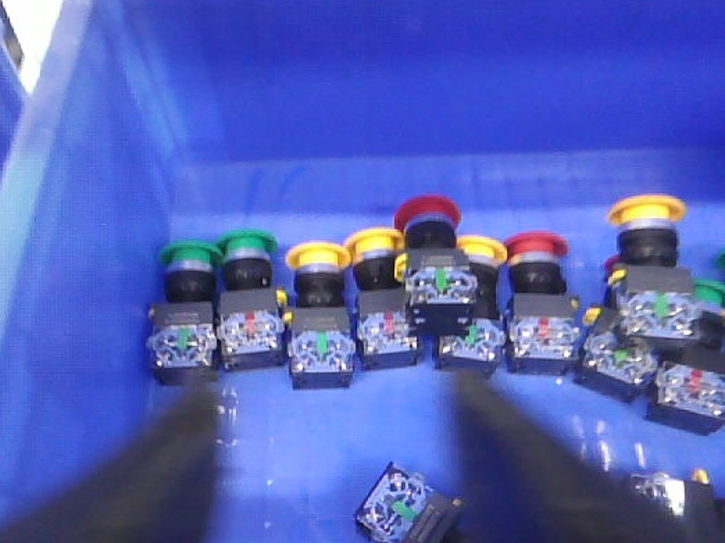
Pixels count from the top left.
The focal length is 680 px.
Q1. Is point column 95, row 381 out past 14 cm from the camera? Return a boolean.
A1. true

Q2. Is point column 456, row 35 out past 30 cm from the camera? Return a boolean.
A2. true

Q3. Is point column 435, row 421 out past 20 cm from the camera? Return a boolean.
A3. true

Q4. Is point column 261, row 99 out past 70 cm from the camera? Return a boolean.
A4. false

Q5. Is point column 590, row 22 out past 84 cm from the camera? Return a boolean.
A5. false

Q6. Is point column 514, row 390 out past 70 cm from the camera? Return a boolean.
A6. false

